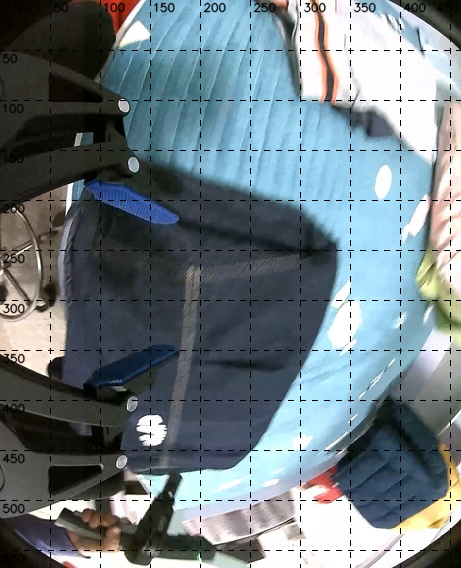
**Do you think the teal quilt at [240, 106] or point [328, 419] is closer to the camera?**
The teal quilt at [240, 106].

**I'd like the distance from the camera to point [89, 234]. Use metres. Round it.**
0.14 m.

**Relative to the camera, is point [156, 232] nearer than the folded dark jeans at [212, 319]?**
Yes.

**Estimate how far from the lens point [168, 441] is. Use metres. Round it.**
0.24 m.

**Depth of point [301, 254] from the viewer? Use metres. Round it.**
0.19 m.

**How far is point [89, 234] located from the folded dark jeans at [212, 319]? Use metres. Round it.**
0.12 m.

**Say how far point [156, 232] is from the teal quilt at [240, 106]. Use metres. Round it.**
0.13 m.

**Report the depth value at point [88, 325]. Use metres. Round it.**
0.15 m.

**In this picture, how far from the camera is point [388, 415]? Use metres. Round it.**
0.57 m.

